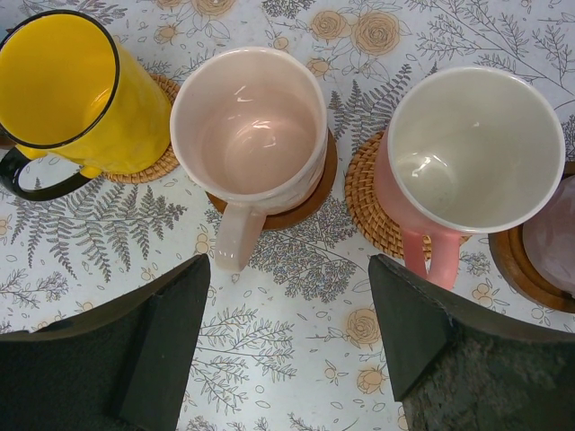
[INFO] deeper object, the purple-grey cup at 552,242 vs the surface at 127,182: the surface at 127,182
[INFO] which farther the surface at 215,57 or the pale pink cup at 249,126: the pale pink cup at 249,126
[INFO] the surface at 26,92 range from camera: 23 centimetres
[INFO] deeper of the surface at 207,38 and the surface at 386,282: the surface at 207,38
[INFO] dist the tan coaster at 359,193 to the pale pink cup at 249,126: 10 centimetres
